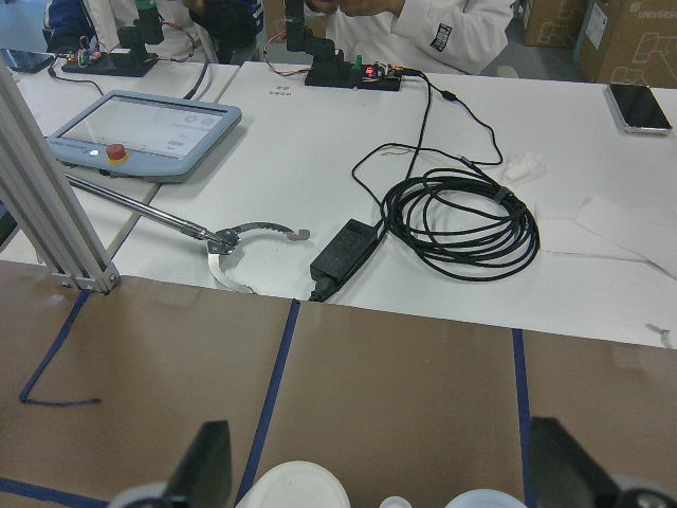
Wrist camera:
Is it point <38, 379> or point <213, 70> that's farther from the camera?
Point <213, 70>
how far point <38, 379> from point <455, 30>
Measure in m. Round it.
Approx. 1.08 m
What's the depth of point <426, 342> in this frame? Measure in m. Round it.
Approx. 0.51 m
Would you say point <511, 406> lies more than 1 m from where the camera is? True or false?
False
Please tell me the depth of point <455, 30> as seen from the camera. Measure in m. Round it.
Approx. 1.14 m
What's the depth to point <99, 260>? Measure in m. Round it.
Approx. 0.54 m
